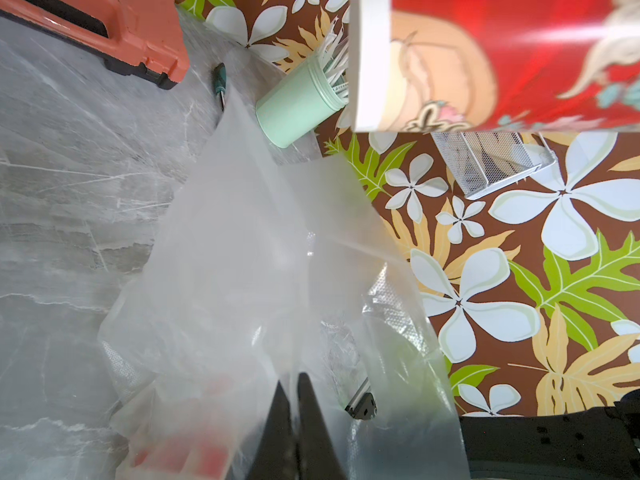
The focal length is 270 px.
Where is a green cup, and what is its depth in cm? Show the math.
Pixel: (303, 101)
Opposite edges: (261, 127), (327, 81)
Size in the image = √((327 - 261)² + (127 - 81)²) = 80 px
Real size ≈ 15.1 cm
Depth = focal length × real size / size in the image = 270 × 15.1 / 80 = 51.0 cm
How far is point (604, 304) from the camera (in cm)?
48.6
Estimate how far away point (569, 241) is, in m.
0.505
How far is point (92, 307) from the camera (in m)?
0.246
